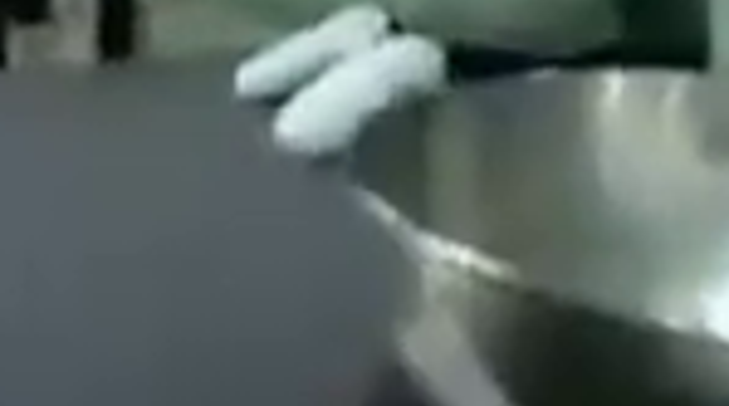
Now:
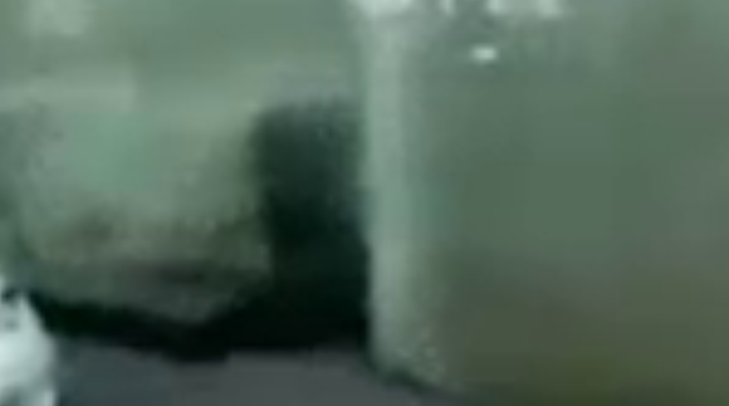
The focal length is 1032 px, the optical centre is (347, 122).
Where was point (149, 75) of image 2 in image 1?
out of view
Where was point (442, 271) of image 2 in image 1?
out of view
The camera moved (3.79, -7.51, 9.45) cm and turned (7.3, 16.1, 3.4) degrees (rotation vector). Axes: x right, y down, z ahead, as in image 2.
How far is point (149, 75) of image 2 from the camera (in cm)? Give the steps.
In image 1: out of view, so can't triangulate
Estimated depth ≈ 80.0 cm
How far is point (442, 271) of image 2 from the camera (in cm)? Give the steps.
In image 1: out of view, so can't triangulate
Estimated depth ≈ 63.4 cm
